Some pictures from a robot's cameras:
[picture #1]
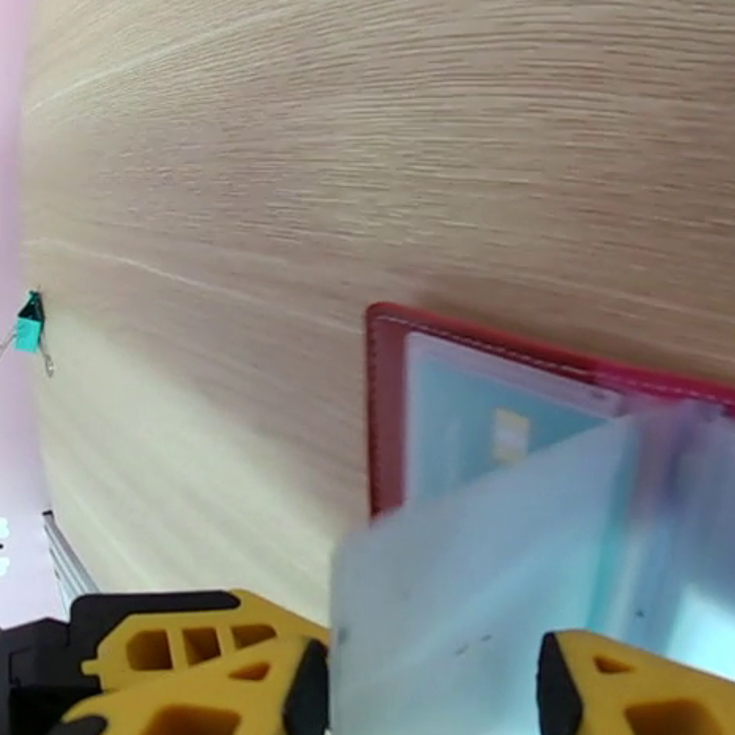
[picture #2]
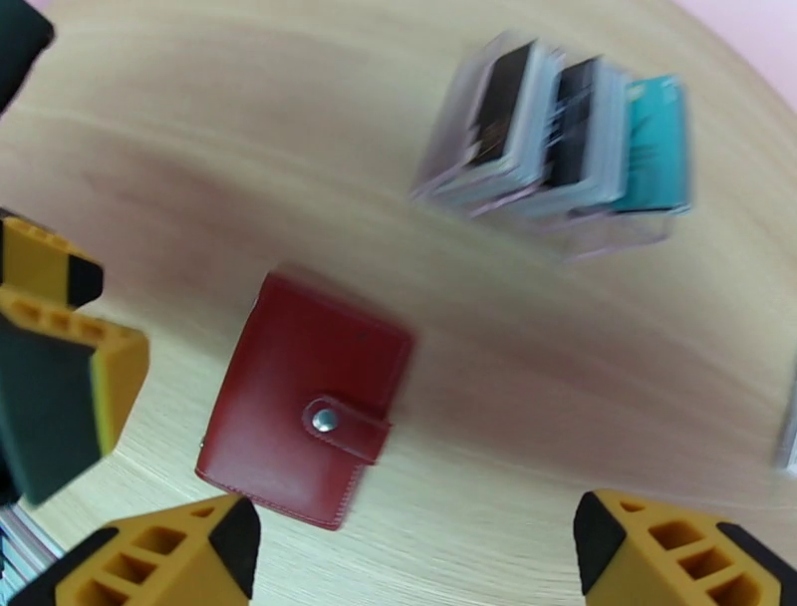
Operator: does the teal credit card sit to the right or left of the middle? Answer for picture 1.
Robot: right
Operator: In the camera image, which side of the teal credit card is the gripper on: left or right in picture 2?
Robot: left
